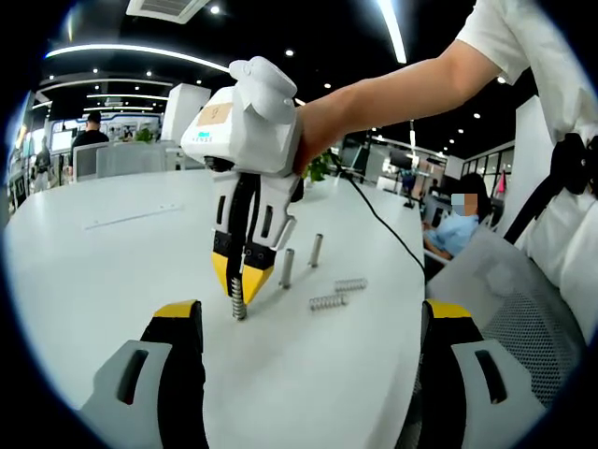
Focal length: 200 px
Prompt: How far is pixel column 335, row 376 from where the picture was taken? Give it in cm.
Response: 14.1 cm from the camera.

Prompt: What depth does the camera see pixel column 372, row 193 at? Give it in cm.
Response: Somewhere near 135.1 cm.

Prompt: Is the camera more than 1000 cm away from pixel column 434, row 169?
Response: no

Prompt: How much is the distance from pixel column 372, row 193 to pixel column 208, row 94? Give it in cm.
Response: About 566.0 cm.

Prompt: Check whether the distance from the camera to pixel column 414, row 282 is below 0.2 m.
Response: no

